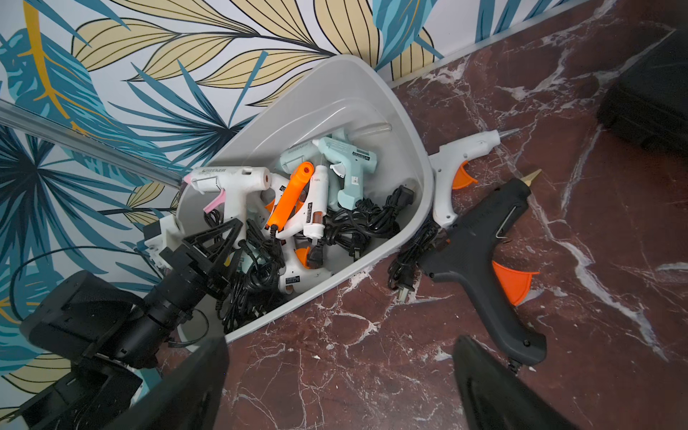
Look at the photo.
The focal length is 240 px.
Input: How much more must the gripper move forward for its fingers to be level with the large white glue gun at <230, 181>, in millimetres? Leave out the unit.
Output: 368
Input: Looking at this frame, should the TCP go left to align with the large white glue gun at <230, 181>?
Output: yes
Input: how far is the orange trigger at <514, 280> off the gripper centerline, left or right, in millimetres? Leave out the unit. Use signs: + is left.
Output: -190
Input: I need the approach-axis distance from the fingertips to the orange trigger at <514, 280>. Answer in millimetres. Leave out the unit.
Output: 143
